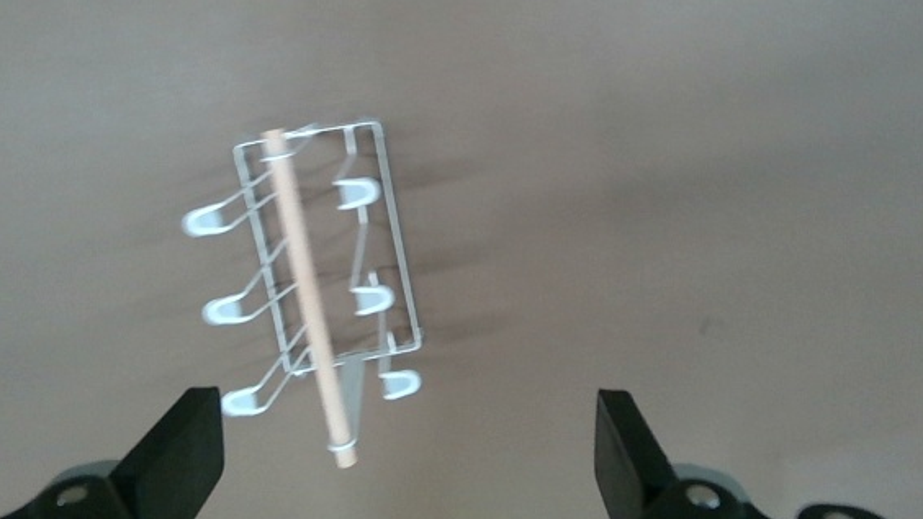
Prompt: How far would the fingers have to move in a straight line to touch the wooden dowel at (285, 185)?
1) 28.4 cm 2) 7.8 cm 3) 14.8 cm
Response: 1

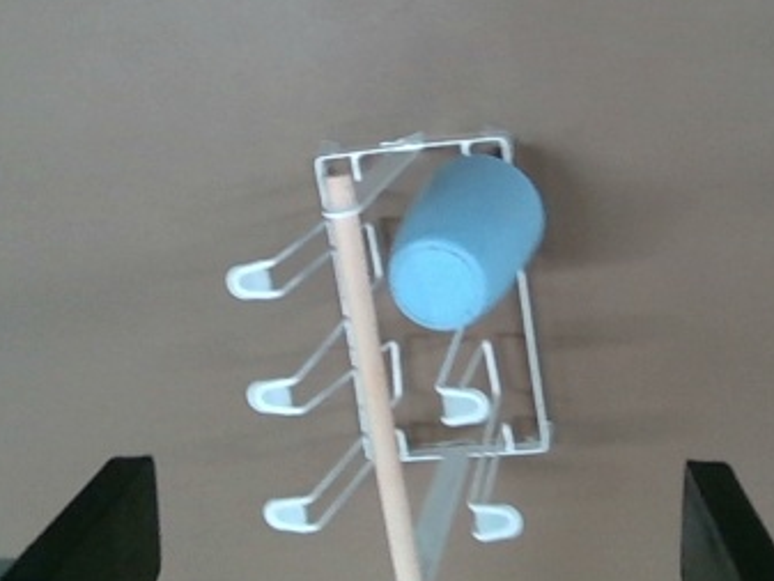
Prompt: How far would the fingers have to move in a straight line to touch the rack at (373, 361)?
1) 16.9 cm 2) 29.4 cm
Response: 2

